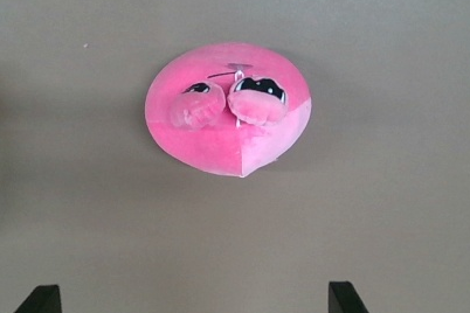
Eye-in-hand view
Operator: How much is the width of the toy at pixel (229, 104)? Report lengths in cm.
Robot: 16.8
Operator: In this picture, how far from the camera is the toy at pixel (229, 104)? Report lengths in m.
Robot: 0.427
